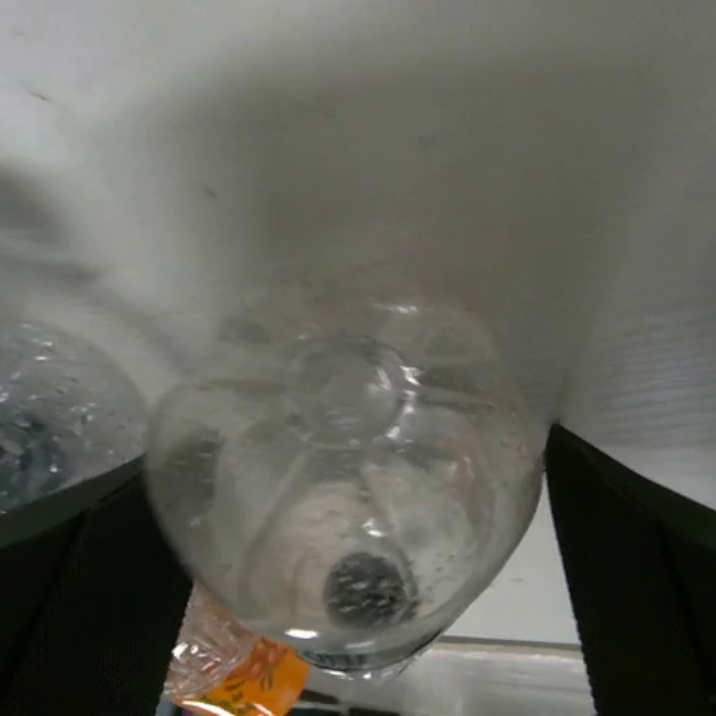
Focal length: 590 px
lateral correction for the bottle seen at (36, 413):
left
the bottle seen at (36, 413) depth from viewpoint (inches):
6.0
